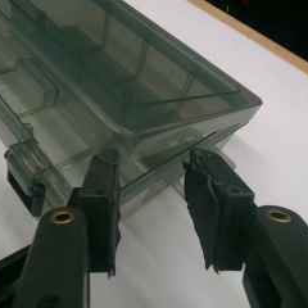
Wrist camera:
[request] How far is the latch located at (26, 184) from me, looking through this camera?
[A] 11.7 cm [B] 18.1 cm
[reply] A
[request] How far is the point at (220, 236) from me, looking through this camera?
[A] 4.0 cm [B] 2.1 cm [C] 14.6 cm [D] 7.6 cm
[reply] D
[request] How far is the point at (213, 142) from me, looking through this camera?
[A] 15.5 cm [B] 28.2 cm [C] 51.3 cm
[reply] A
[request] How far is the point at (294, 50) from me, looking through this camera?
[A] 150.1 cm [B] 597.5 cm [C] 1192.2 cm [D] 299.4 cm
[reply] A
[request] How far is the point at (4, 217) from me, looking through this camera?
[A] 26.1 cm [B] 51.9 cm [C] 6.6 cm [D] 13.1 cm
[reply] D
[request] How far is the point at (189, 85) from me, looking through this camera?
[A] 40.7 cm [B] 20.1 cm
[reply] B
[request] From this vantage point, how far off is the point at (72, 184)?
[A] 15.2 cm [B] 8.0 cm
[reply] A
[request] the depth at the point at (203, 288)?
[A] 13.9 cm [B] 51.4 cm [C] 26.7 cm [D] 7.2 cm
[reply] A
